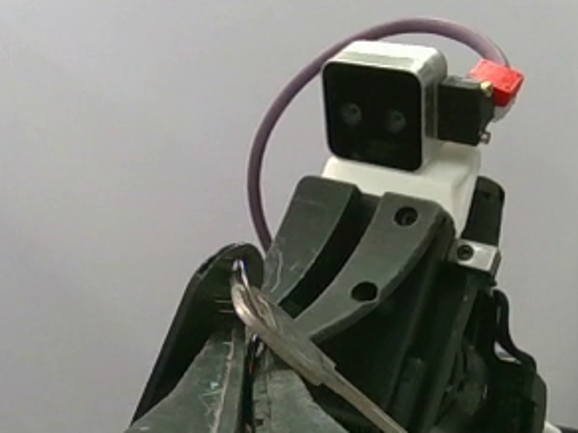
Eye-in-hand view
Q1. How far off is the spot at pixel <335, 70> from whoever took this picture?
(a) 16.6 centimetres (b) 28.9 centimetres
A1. b

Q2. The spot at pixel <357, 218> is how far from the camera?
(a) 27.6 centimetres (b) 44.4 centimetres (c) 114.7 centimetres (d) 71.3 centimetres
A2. a

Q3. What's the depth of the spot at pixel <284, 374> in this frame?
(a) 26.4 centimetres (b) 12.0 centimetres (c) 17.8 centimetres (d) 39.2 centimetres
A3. b

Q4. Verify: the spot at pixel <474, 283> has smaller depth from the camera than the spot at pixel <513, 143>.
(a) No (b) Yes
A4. b

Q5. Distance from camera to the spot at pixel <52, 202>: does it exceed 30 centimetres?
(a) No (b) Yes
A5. b

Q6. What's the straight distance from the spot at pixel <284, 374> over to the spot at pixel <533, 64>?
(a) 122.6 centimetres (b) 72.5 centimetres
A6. b

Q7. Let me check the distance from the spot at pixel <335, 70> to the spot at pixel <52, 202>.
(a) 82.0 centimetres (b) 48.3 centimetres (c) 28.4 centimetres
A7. b

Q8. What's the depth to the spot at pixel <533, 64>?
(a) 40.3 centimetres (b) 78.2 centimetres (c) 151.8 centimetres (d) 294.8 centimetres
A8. b

